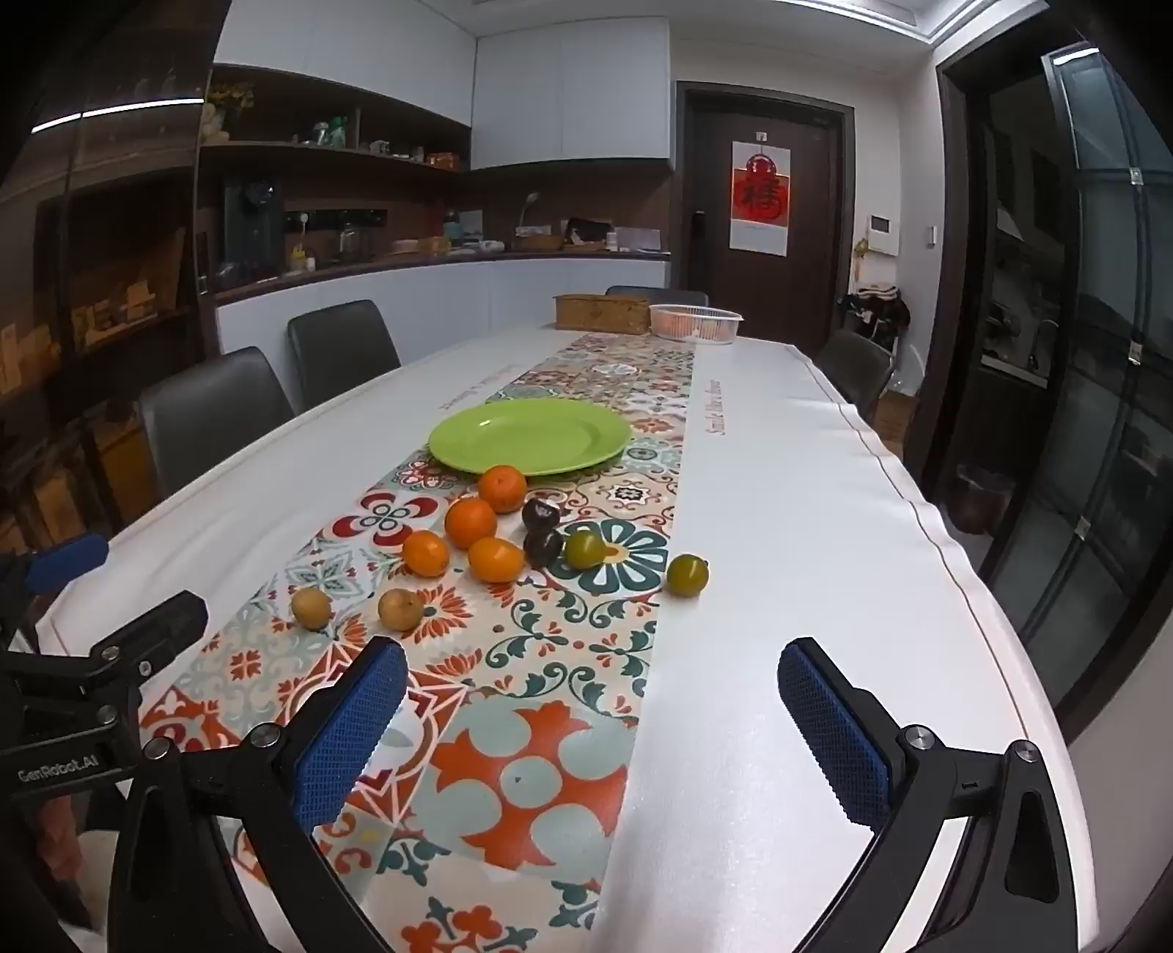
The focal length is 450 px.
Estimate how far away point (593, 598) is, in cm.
28.6
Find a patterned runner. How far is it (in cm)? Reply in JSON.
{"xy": [474, 832], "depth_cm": 15.1}
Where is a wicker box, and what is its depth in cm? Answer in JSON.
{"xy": [576, 312], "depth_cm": 116.8}
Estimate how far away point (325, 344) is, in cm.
105.2
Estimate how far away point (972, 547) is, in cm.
150.4
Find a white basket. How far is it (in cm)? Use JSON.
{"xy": [678, 322], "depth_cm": 109.3}
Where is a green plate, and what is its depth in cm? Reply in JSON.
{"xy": [535, 435], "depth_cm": 50.6}
